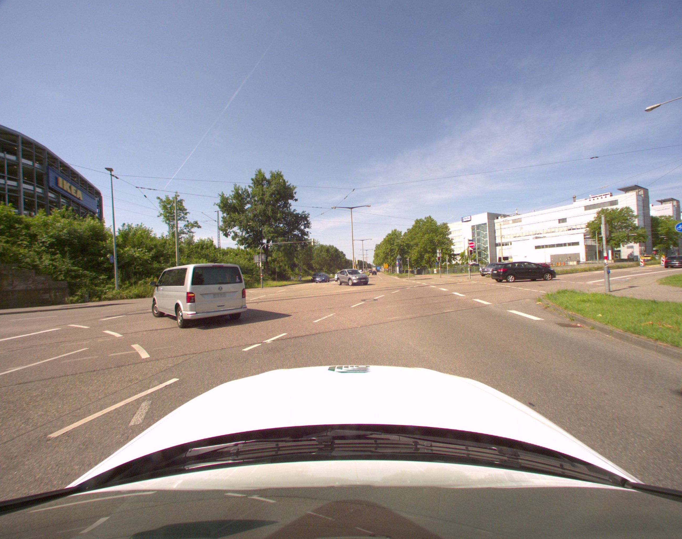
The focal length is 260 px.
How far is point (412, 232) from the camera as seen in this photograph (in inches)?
2929

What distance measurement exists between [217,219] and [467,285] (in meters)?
47.5

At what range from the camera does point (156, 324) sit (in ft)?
29.0

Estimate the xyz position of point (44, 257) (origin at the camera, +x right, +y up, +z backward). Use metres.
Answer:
(-22.29, 0.92, -19.67)

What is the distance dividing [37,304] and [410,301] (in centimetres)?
2479

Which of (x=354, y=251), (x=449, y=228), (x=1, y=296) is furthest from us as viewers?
(x=449, y=228)

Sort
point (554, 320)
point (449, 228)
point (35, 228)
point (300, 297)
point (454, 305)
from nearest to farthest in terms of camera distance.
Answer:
point (554, 320) → point (454, 305) → point (300, 297) → point (35, 228) → point (449, 228)

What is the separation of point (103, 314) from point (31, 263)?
12.2 m

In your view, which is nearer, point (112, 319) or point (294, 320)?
point (294, 320)

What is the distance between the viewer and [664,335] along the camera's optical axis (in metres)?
4.29

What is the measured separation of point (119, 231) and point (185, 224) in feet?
23.2

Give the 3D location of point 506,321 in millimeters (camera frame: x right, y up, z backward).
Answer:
(4439, -1383, -6778)

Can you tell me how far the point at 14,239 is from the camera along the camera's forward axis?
1958 cm

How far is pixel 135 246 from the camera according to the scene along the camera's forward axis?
25692 millimetres

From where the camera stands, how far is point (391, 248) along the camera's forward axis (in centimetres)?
7064

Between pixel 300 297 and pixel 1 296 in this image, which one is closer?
pixel 300 297

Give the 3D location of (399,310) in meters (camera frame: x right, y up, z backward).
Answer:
(2.18, -1.48, -9.47)

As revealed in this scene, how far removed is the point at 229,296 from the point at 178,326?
6.86ft

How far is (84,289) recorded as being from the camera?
63.5 ft

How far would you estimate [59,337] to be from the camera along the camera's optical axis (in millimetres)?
7713

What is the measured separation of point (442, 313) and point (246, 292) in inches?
254

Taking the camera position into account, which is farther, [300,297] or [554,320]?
[300,297]

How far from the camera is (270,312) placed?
10.5 m
